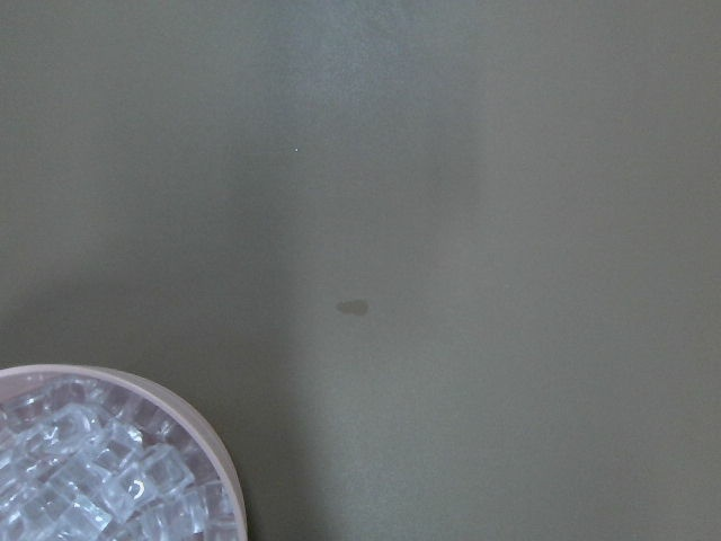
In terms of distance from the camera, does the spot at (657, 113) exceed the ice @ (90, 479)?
yes

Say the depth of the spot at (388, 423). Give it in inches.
14.3 inches

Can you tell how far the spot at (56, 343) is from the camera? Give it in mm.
358 millimetres

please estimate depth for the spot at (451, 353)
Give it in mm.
365 millimetres

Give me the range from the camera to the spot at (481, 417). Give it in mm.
366 millimetres

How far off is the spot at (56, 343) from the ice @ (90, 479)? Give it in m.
0.108 metres

